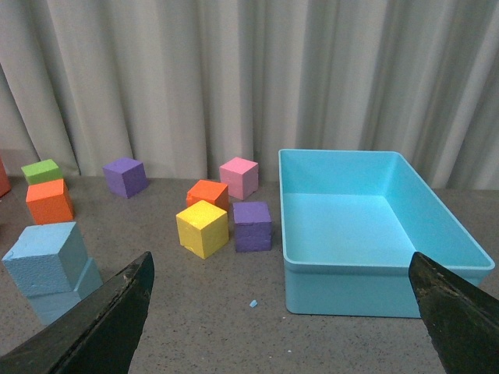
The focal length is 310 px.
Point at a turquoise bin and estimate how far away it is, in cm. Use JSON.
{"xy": [366, 276], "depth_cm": 35.3}
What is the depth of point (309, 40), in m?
0.596
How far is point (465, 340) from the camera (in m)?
0.076
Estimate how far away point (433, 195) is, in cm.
47.4
